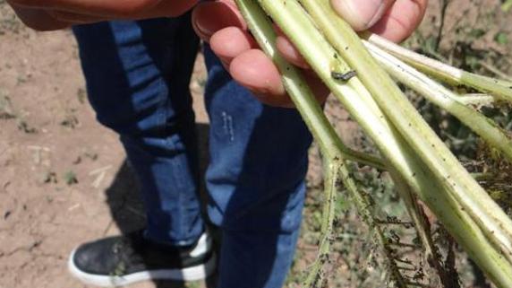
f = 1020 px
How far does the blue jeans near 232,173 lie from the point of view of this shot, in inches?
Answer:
Approx. 61.0 inches
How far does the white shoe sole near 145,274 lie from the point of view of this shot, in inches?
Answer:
Approx. 80.0 inches
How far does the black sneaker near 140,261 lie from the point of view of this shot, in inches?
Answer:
Approx. 79.4 inches
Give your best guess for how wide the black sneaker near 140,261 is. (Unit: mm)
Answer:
Approx. 96 millimetres
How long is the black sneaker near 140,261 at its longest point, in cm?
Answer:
Approx. 28.7 centimetres
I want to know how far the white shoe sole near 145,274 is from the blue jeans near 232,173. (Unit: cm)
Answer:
Approx. 56.5 centimetres
